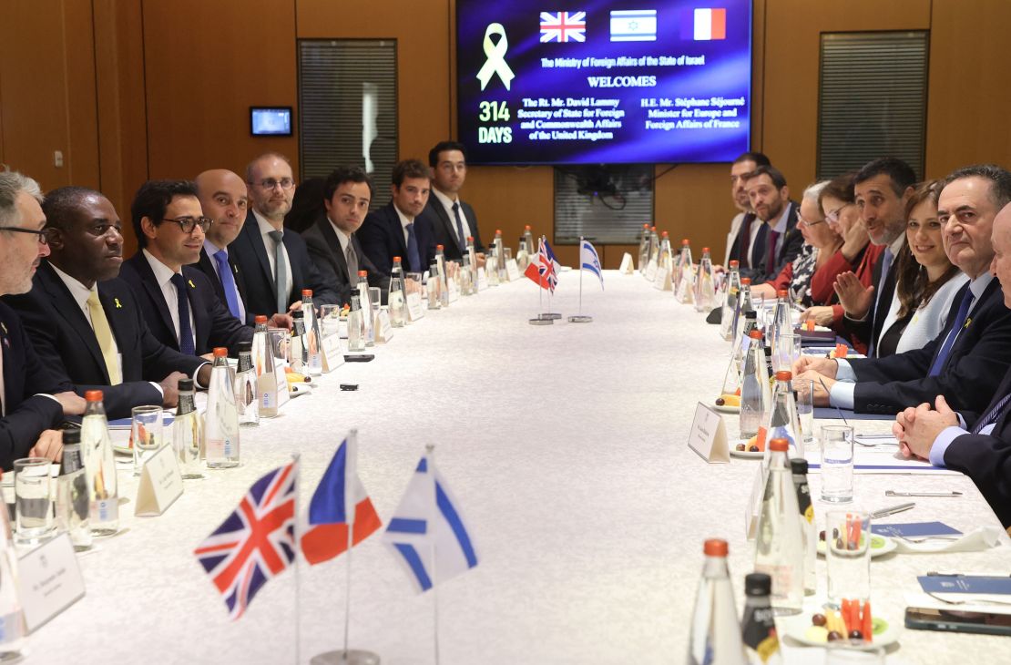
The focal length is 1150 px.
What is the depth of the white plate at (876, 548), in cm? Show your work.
Opposite edges: (816, 546), (897, 546)
Actual span ≈ 13.0 cm
Span in pixels = 897 − 816 = 81 px
Depth = focal length × actual span ÷ span in pixels = 1150 × 13.0 ÷ 81 = 184.6 cm
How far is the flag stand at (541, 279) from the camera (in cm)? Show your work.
Opposite edges: (536, 254), (540, 325)
Actual span ≈ 30.2 cm
Span in pixels = √((540 − 536)² + (325 − 254)²) = 71 px
Depth = focal length × actual span ÷ span in pixels = 1150 × 30.2 ÷ 71 = 489.2 cm
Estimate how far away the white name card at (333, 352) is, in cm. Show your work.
Opposite edges: (329, 334), (333, 370)
Actual span ≈ 11.9 cm
Span in pixels = √((333 − 329)² + (370 − 334)²) = 36 px
Depth = focal length × actual span ÷ span in pixels = 1150 × 11.9 ÷ 36 = 380.1 cm
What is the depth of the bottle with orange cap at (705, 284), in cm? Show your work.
Opposite edges: (704, 247), (704, 312)
Actual span ≈ 29.5 cm
Span in pixels = 312 − 247 = 65 px
Depth = focal length × actual span ÷ span in pixels = 1150 × 29.5 ÷ 65 = 521.9 cm
